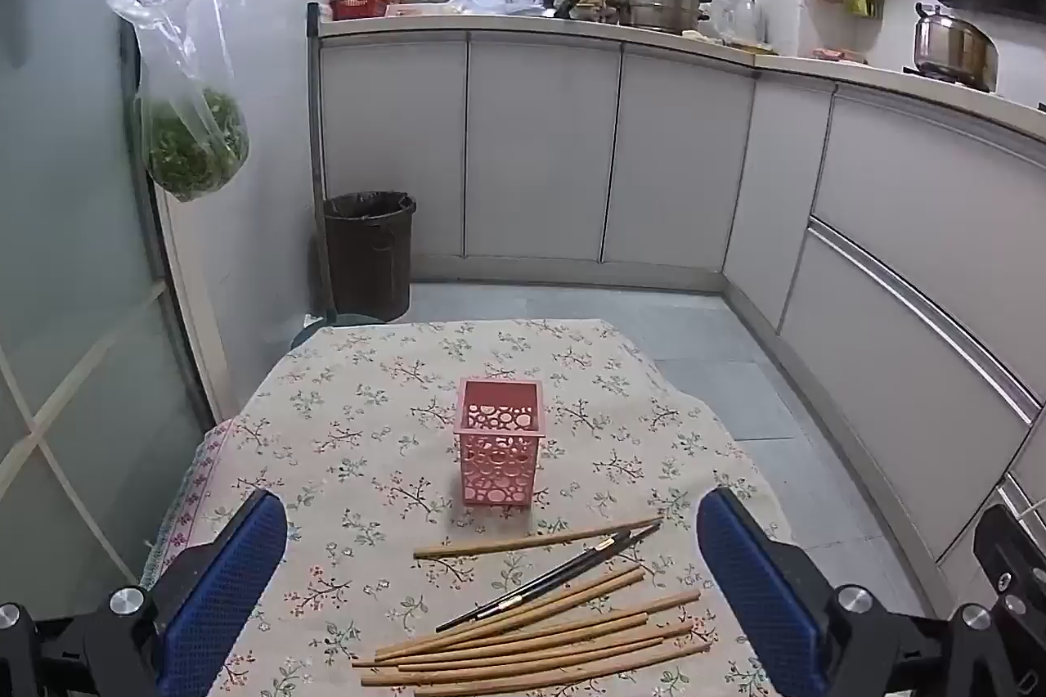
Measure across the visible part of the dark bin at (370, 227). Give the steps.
Physical size ≈ 20.8 cm
Opposite edges: (328, 256), (410, 256)
Apparent size = 410 - 328 = 82 px
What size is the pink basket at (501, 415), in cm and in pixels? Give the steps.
Physical size ≈ 12.1 cm
Opposite edges: (497, 504), (501, 380)
Apparent size = √((501 - 497)² + (504 - 380)²) = 124 px
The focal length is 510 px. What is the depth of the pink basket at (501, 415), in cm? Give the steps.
Depth = focal length × physical size / apparent size = 510 × 12.1 / 124 = 49.8 cm
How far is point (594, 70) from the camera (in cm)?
116.3
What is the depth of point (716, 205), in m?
1.359
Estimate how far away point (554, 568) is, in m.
0.416
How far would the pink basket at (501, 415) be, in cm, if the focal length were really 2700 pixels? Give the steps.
Depth = focal length × physical size / apparent size = 2700 × 12.1 / 124 = 263.5 cm
